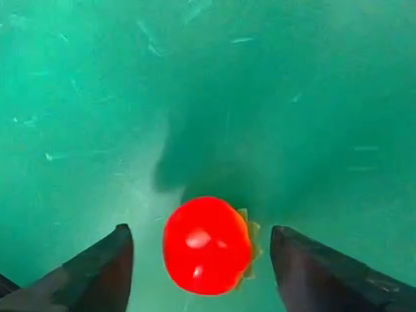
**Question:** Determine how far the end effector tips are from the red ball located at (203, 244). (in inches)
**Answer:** Close to 0.6in.

